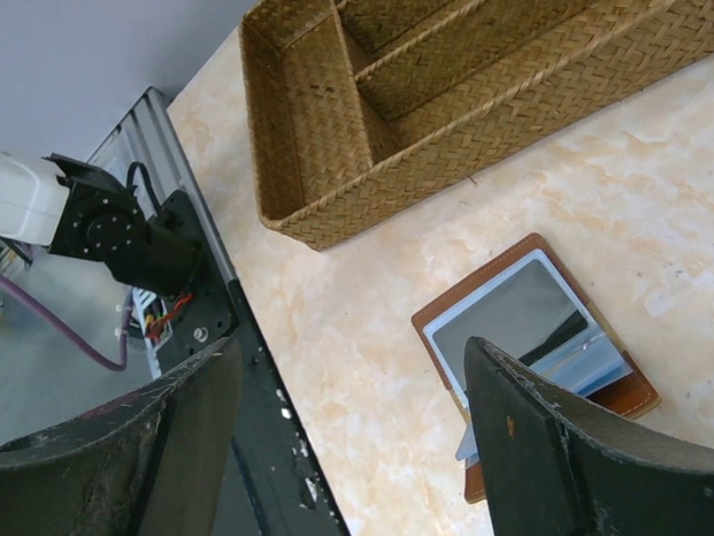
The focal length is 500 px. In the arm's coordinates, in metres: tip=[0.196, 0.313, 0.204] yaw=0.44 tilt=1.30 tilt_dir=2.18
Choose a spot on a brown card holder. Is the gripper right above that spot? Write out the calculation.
Brown card holder: pixel (631, 397)
Where the gripper would land: (519, 415)
Gap right in the image ≈ 0.063 m
Gap up in the image ≈ 0.005 m
Image right, in the arm's axes = (cos(yaw), sin(yaw)) = (cos(0.44), sin(0.44)) = (0.905, 0.426)
Image up, in the arm's axes = (-sin(yaw), cos(yaw)) = (-0.426, 0.905)
Move = gap right * image right + gap up * image up = 0.063 * (0.905, 0.426) + 0.005 * (-0.426, 0.905) = (0.055, 0.031) m
New position = tip + move = (0.196, 0.313) + (0.055, 0.031) = (0.251, 0.344) m
Length of the move = sqrt(0.055^2 + 0.031^2) = 0.063 m
Lined up (within 0.02 m)? 0.063 >= 0.02, so no
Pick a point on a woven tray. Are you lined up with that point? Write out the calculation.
Woven tray: pixel (404, 89)
Where the gripper would land: (519, 415)
Gap right in the image ≈ -0.050 m
Gap up in the image ≈ 0.244 m
Image right, in the arm's axes = (cos(yaw), sin(yaw)) = (cos(0.44), sin(0.44)) = (0.905, 0.426)
Image up, in the arm's axes = (-sin(yaw), cos(yaw)) = (-0.426, 0.905)
Move = gap right * image right + gap up * image up = -0.050 * (0.905, 0.426) + 0.244 * (-0.426, 0.905) = (-0.149, 0.200) m
New position = tip + move = (0.196, 0.313) + (-0.149, 0.200) = (0.047, 0.513) m
Length of the move = sqrt((-0.149)^2 + 0.200^2) = 0.249 m
Lined up (within 0.02 m)? 0.249 >= 0.02, so no
